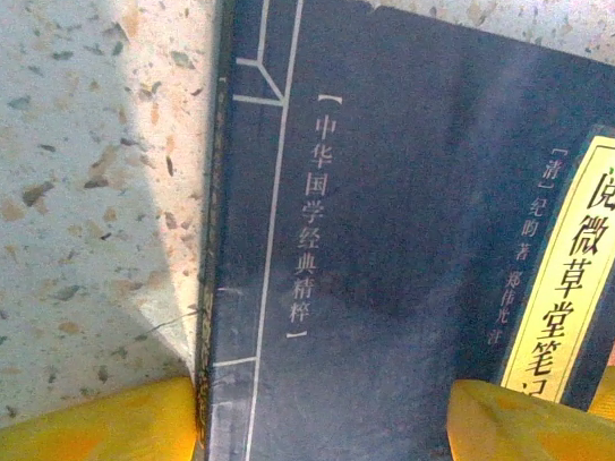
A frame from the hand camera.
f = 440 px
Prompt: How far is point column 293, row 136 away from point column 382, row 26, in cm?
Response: 2.5 centimetres or so.

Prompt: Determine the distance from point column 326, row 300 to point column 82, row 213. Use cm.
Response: Best guess: 4.8 centimetres.

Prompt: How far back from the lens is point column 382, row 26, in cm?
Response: The depth is 7.7 centimetres.

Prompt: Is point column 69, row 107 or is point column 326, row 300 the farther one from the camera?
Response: Looks like point column 326, row 300.

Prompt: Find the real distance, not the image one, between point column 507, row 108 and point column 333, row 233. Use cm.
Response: Around 4.6 centimetres, point to point.

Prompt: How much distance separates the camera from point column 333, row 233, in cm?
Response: Estimated at 8.6 centimetres.

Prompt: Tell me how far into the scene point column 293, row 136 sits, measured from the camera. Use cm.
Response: Estimated at 7.7 centimetres.

